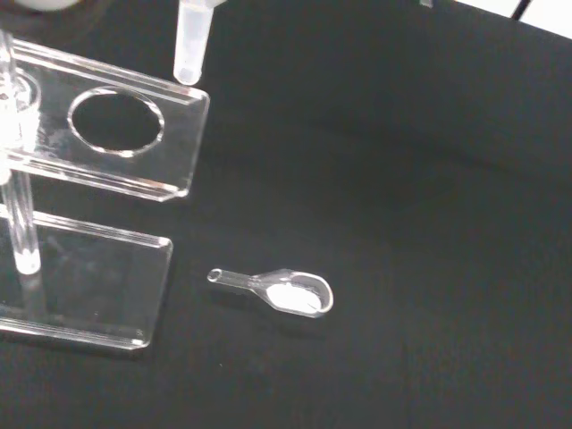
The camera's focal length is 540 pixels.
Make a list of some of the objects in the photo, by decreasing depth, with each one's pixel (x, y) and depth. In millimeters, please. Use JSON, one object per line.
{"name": "clear glass scoop", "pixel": [286, 290], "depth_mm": 457}
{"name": "clear acrylic rack", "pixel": [63, 278], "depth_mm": 415}
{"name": "translucent plastic tube", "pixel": [15, 186], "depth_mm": 321}

